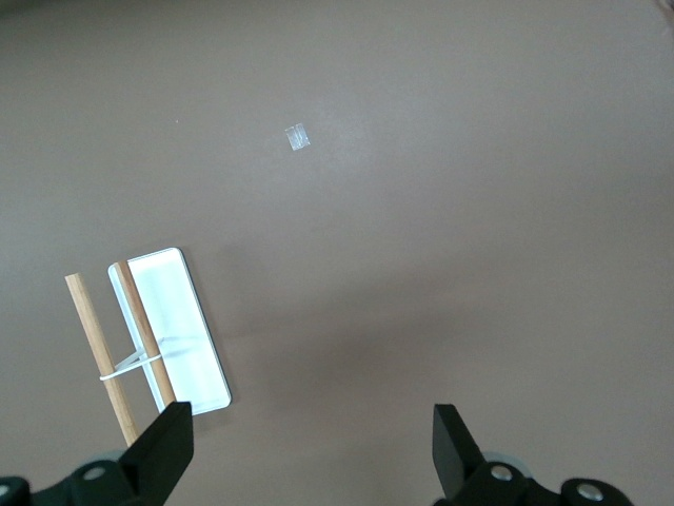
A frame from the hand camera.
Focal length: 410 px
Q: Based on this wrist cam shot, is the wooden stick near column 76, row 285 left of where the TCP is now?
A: Yep.
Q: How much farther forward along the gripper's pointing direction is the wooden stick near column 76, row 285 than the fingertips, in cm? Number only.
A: 22.1
